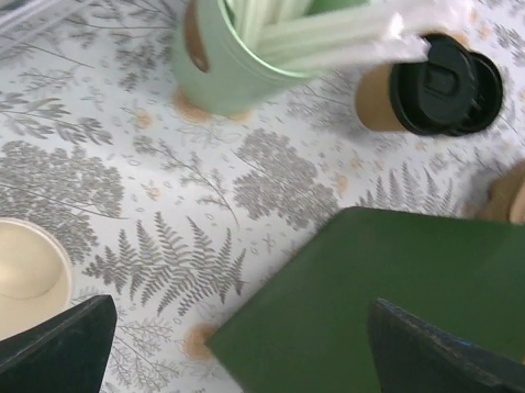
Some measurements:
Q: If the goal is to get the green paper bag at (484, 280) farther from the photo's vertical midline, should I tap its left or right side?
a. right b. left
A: b.
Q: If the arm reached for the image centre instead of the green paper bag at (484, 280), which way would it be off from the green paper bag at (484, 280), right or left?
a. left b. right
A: a.
